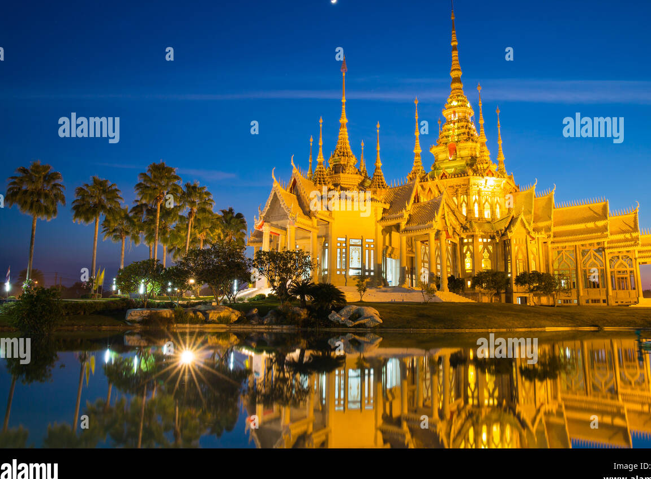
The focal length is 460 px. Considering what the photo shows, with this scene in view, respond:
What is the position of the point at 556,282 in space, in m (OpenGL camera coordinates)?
(21.78, -4.03, -43.00)

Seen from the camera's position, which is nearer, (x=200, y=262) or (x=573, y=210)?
(x=200, y=262)

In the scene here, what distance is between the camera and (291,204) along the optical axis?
40773 millimetres

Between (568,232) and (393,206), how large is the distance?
19795 millimetres

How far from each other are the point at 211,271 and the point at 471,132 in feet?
137

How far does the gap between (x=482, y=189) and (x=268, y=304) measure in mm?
31157

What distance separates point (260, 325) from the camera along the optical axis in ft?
89.8

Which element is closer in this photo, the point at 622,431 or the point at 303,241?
the point at 622,431

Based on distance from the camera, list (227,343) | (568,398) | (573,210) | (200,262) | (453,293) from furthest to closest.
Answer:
(573,210), (453,293), (200,262), (227,343), (568,398)

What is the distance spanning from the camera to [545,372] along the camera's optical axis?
11833 mm

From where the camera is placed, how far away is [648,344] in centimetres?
1972

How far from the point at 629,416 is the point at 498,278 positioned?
114 feet

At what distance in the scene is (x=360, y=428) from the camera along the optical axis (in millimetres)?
6831

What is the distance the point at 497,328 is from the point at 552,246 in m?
25.8

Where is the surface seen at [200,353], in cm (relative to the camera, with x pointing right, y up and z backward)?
(-415, -377, -1554)

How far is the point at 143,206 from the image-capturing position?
4588cm

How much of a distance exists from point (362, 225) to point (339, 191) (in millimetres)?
3972

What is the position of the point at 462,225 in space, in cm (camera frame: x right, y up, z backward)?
(1420, 144, -4726)

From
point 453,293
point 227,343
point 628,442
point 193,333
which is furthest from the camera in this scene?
point 453,293

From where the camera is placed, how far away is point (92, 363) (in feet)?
42.7

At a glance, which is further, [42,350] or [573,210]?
[573,210]

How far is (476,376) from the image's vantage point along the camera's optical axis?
1108 cm

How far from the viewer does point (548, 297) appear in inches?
1837
